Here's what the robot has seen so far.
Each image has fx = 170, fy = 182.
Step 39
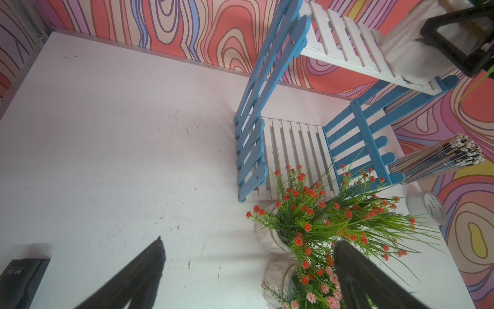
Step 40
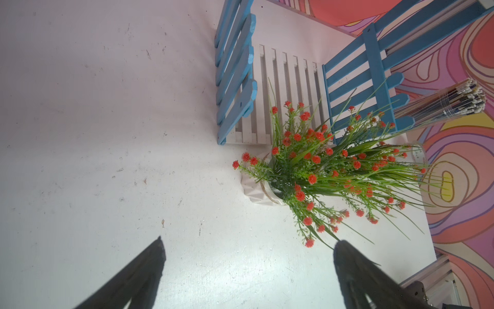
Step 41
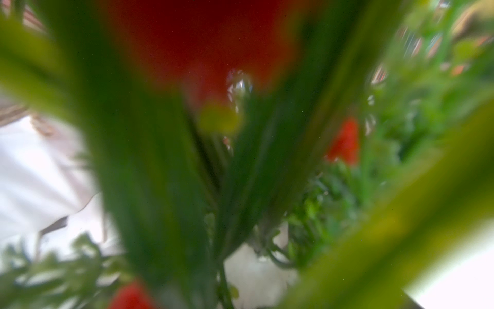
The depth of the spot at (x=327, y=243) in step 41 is 4.2 inches.
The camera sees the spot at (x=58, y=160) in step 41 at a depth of 3.8 inches.
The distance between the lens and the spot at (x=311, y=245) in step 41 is 4.4 inches.
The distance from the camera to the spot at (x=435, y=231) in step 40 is 23.5 inches.
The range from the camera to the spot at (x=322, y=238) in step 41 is 4.3 inches.
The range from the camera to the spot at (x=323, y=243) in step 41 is 4.3 inches.
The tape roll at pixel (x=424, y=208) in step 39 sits 20.3 inches from the camera.
